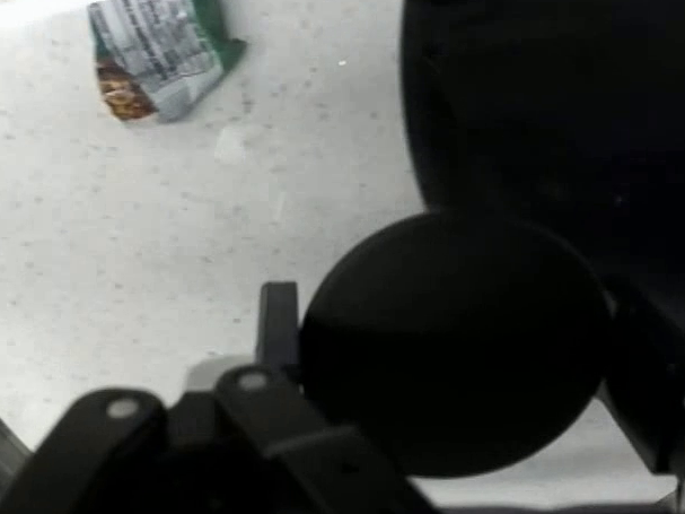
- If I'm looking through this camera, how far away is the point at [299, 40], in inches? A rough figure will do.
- Roughly 12 inches
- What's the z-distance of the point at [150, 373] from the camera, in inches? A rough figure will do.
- Roughly 14 inches
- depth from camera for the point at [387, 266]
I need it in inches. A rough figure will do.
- Roughly 6 inches
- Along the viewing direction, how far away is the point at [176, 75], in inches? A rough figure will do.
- Roughly 11 inches
